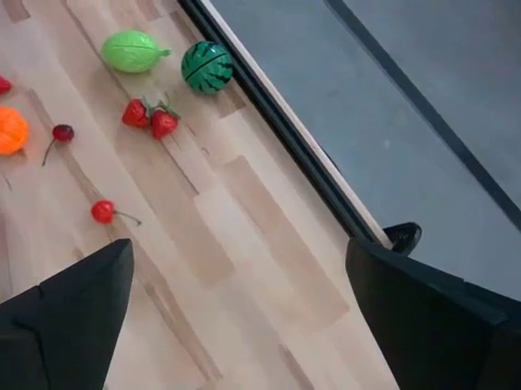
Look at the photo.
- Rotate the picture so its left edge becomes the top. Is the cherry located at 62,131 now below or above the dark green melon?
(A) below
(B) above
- (B) above
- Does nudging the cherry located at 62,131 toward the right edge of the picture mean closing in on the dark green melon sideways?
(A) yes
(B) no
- (A) yes
